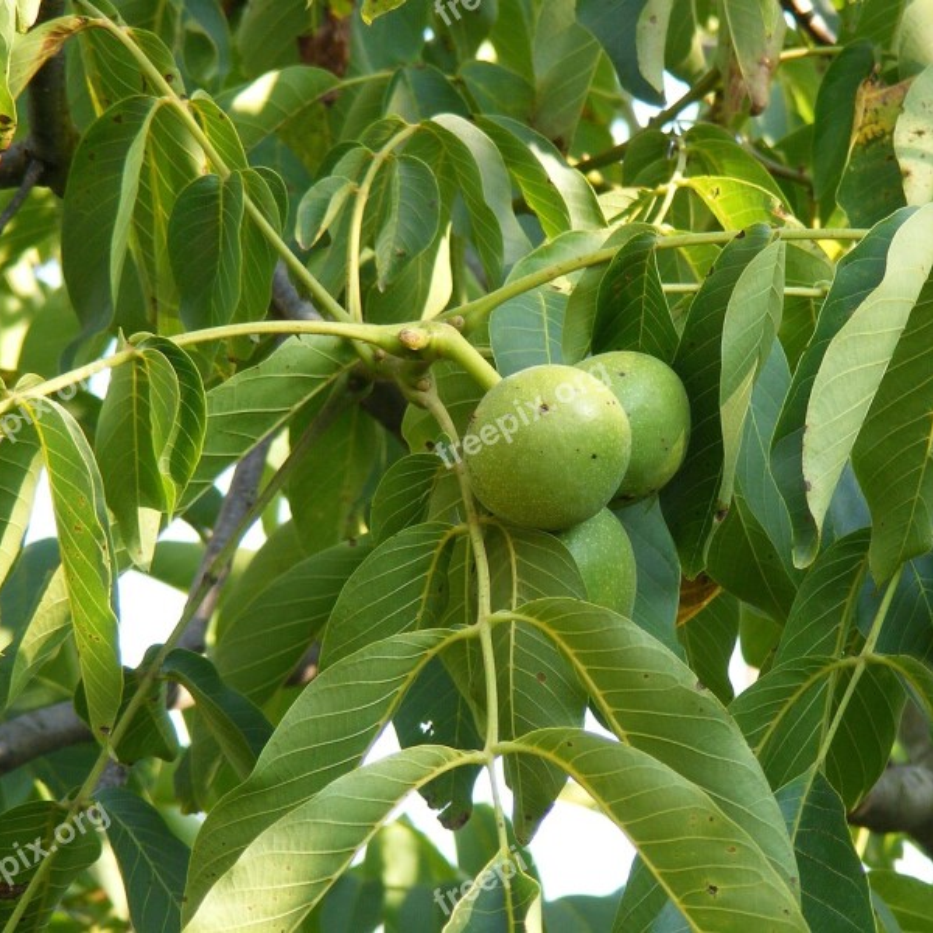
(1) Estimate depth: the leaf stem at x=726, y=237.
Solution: approx. 27.2 in
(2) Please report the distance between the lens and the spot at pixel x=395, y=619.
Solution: approx. 26.3 in
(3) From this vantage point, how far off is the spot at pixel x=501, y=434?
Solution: approx. 25.2 in
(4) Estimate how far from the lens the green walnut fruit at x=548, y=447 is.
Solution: approx. 24.6 in
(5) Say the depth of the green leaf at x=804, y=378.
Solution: approx. 24.1 in
